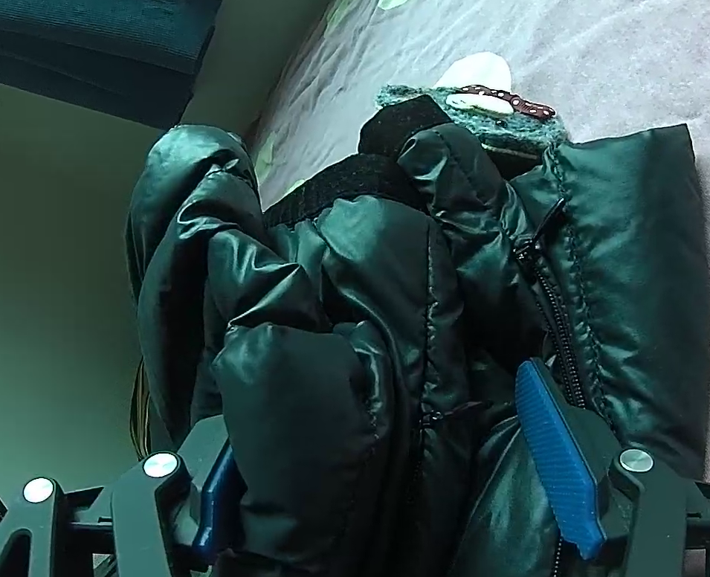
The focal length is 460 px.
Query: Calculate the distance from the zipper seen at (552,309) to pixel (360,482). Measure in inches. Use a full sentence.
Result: The estimated distance from pixel (360,482) to the zipper seen at (552,309) is 2.7 in.
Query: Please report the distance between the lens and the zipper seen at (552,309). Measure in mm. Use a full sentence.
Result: The camera sees the zipper seen at (552,309) at a depth of 115 mm.
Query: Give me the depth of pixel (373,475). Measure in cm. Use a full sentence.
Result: Looking through the camera, pixel (373,475) is about 9.0 cm away.
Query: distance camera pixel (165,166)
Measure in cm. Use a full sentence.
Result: The range from the camera to pixel (165,166) is 12.3 cm.
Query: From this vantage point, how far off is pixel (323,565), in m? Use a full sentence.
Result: Pixel (323,565) is at a depth of 0.082 m.
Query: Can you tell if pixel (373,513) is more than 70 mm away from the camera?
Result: yes
